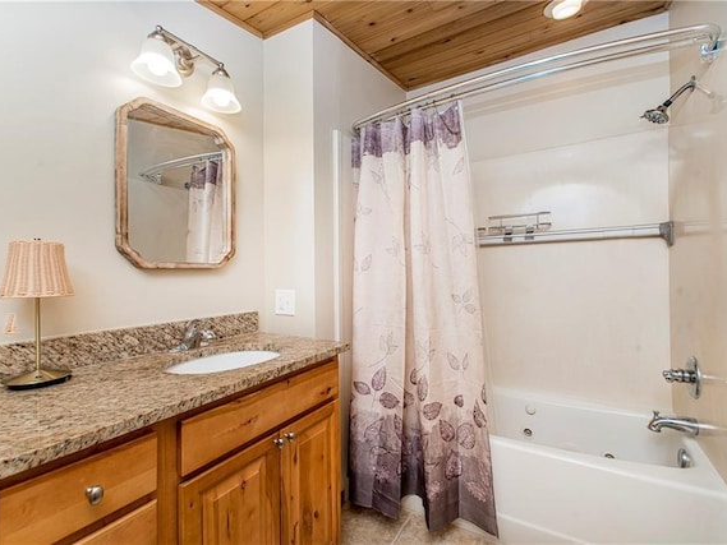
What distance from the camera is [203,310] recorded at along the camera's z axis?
1.53 m

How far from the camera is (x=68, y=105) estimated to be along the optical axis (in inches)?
44.1

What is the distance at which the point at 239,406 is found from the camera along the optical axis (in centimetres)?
98

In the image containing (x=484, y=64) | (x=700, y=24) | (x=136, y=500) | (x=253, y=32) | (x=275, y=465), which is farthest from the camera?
(x=484, y=64)

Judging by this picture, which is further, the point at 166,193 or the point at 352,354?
the point at 352,354

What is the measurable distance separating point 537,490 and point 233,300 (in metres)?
1.58

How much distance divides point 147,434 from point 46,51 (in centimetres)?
124

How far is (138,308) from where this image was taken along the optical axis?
1301 millimetres

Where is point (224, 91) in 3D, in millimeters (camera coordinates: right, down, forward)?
(-600, -781, 1456)

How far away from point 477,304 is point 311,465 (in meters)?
0.94

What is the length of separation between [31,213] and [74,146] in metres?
0.27

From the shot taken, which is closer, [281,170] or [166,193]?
[166,193]

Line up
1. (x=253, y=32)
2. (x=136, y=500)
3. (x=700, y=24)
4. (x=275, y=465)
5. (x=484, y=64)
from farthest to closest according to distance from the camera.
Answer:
(x=484, y=64), (x=253, y=32), (x=700, y=24), (x=275, y=465), (x=136, y=500)

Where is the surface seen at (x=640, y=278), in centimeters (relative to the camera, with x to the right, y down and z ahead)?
(149, 3, 184)

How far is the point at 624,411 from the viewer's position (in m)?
1.81

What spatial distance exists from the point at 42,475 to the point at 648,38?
7.31 feet

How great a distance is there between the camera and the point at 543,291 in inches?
81.7

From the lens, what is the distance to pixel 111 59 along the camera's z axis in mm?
1232

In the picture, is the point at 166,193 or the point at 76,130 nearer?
the point at 76,130

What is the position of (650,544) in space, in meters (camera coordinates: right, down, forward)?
(1.03, 0.98, 1.22)

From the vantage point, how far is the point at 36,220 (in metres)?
1.05

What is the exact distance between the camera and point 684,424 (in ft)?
4.66

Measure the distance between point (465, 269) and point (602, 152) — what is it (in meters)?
1.17
